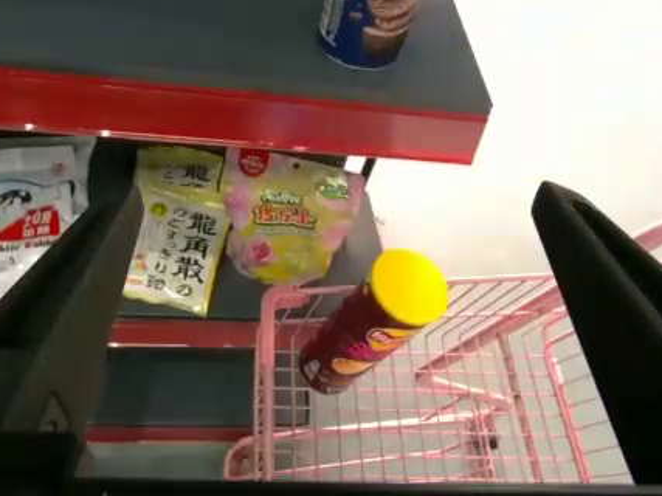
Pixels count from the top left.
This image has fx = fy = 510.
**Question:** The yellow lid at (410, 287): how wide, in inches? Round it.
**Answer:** I'd estimate 3 inches.

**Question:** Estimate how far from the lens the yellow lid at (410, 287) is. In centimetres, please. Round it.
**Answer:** I'd say 42 centimetres.

